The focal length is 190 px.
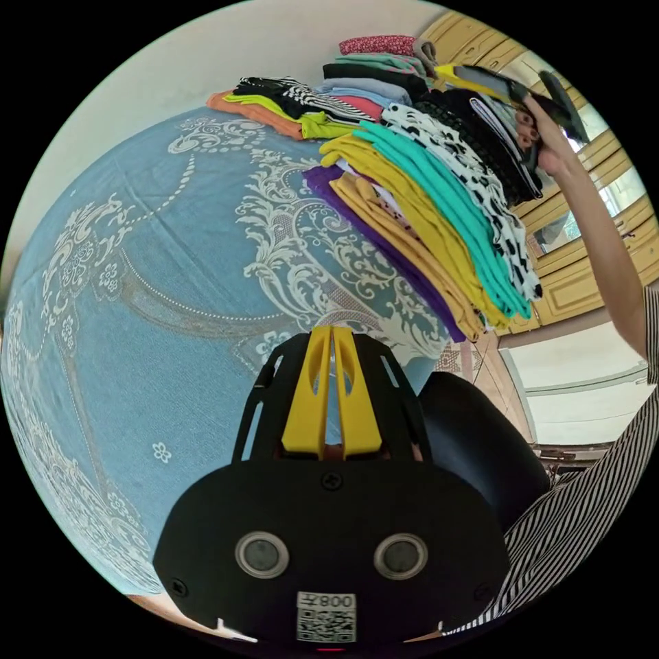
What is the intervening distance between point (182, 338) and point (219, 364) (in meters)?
0.071

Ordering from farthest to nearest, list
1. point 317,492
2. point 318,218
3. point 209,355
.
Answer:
point 318,218 > point 209,355 > point 317,492

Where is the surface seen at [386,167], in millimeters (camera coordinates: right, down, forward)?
(93, -302, 257)

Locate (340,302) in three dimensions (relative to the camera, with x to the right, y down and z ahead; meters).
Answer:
(0.010, -0.054, 0.307)

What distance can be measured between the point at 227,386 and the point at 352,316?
0.214 metres

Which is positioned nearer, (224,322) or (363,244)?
(224,322)

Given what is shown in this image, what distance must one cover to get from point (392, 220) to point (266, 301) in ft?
0.939

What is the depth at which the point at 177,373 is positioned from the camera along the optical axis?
218mm

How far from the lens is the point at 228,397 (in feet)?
0.769

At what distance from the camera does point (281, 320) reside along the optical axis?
27.4cm

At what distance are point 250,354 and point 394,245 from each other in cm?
32.1

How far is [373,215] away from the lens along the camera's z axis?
33.2 centimetres

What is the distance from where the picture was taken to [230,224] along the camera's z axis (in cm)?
27.4

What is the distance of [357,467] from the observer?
0.166ft

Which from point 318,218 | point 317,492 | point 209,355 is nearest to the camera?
point 317,492

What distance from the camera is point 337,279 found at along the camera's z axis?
0.315m

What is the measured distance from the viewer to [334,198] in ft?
1.088

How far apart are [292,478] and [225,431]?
242 millimetres

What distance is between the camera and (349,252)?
33.5 cm

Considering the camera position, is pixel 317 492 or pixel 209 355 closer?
pixel 317 492

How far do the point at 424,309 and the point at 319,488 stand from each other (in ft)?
1.245

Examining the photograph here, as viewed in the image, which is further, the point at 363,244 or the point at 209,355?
the point at 363,244

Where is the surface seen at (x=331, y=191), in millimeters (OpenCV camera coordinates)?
(-7, -298, 331)
